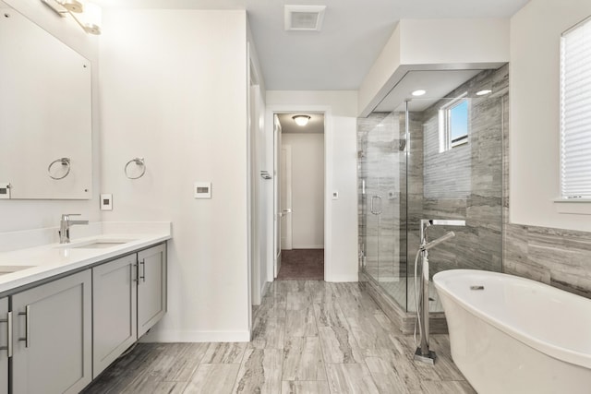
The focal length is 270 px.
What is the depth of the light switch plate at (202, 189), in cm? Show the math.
Opposite edges: (194, 190), (211, 190)
True size ≈ 13.2 cm
Apparent size = 211 − 194 = 17 px
Depth = focal length × true size / apparent size = 270 × 13.2 / 17 = 209.6 cm
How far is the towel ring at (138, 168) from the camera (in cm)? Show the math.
Opposite edges: (123, 168), (146, 168)
True size ≈ 17.1 cm
Apparent size = 146 − 123 = 23 px
Depth = focal length × true size / apparent size = 270 × 17.1 / 23 = 200.7 cm
